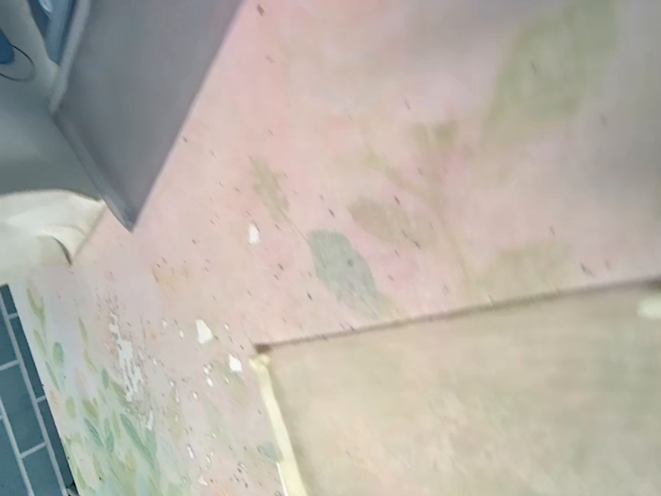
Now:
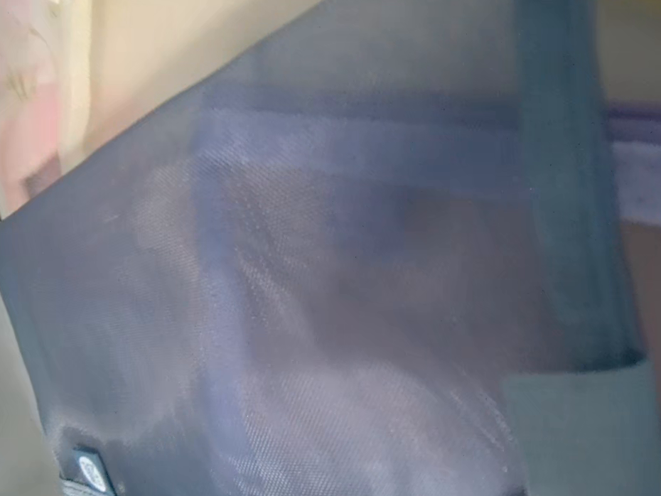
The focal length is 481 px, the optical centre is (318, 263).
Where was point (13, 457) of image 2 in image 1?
[50, 140]
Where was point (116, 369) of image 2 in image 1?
[92, 3]
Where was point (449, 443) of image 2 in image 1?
out of view
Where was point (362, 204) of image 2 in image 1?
out of view
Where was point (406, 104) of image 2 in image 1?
out of view
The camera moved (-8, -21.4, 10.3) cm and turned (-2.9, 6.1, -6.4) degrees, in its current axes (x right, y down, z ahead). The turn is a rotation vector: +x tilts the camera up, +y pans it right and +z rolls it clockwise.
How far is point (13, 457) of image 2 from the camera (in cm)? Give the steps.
Match in image 1: (50, 140)
Lens distortion: small, but non-square pixels can throw off triangulation
Depth ≈ 22.9 cm
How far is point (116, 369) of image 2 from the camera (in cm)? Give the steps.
Match in image 1: (92, 3)
Lens distortion: small, but non-square pixels can throw off triangulation
Depth ≈ 16.8 cm
